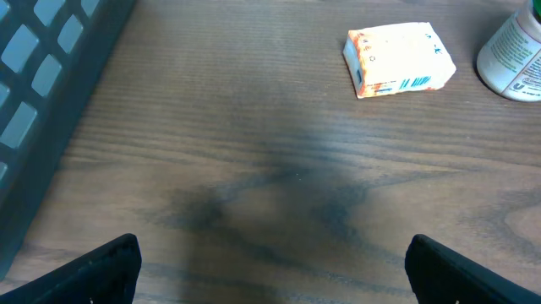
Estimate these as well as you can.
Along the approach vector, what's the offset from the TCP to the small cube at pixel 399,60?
around 14.7 centimeters
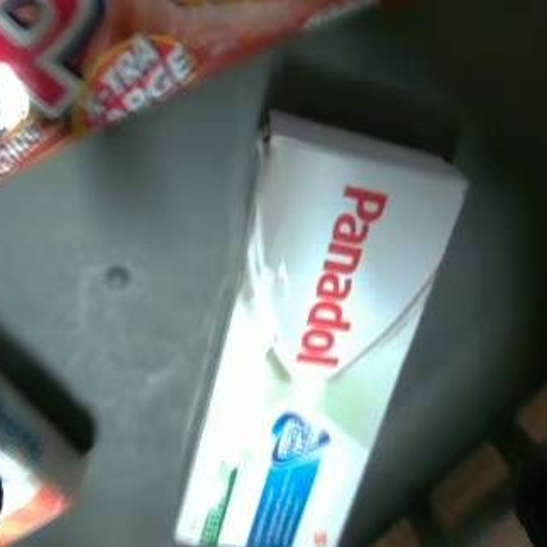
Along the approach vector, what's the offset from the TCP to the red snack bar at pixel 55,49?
around 5.6 centimeters
